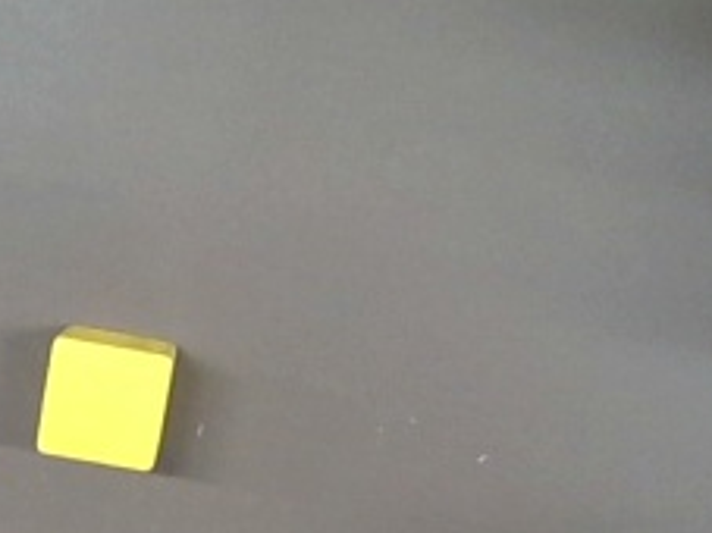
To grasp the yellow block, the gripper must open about 4.9 centimetres.
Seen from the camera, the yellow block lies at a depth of 50.1 centimetres.
